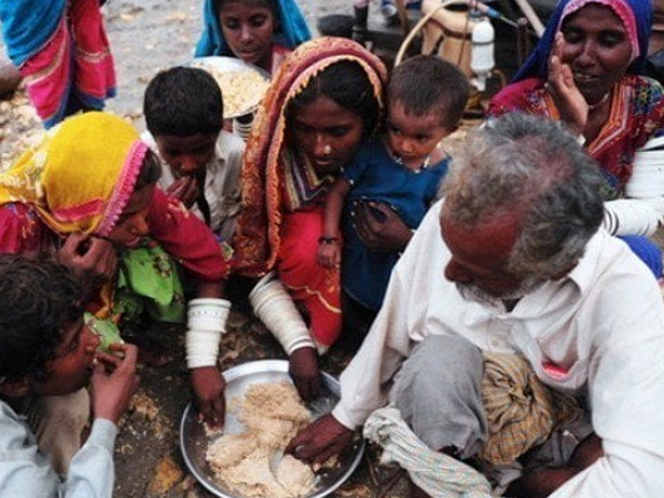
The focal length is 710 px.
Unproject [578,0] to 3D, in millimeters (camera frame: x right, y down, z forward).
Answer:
(868, -874, 2470)

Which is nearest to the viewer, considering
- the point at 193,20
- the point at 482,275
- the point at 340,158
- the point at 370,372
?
the point at 482,275

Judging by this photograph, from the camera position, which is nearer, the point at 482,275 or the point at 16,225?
the point at 482,275

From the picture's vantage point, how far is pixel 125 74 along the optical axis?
16.0 ft

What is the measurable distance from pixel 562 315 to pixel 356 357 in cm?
69

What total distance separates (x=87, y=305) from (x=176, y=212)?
42 cm

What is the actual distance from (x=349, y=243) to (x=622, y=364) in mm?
1280

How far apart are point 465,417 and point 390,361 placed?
0.51 meters

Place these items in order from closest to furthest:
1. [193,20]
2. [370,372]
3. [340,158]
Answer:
[370,372] < [340,158] < [193,20]

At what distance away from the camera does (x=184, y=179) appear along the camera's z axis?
8.54 ft

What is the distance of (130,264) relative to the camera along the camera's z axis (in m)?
2.41

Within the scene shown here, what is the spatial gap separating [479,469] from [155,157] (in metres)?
1.38

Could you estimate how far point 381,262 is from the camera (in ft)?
8.78

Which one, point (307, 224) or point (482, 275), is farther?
point (307, 224)

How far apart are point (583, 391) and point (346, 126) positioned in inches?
45.7

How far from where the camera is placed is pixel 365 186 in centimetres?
263

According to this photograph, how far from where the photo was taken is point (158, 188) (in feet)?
7.86

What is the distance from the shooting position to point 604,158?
271 cm

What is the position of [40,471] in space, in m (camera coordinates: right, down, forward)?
(-0.73, 0.56, 1.78)

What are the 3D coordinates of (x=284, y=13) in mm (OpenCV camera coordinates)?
(-223, -1113, 3332)

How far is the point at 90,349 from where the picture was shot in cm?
194

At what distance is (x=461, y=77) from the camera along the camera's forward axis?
2.45m
